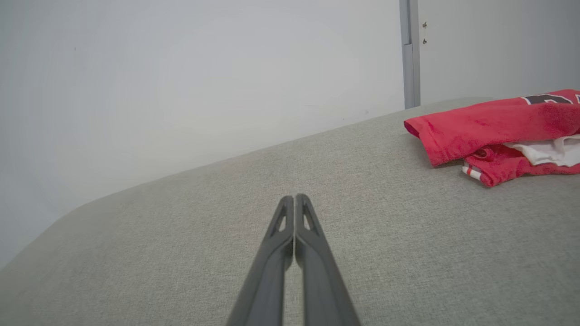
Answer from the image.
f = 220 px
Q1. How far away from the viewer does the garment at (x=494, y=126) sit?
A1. approximately 24.2 cm

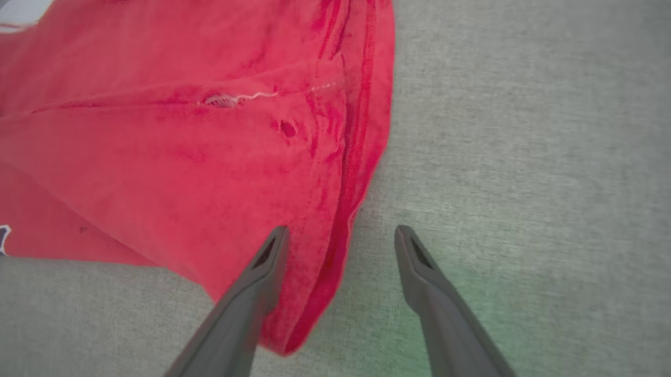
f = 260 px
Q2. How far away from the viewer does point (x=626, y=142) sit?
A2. approximately 12.2 cm

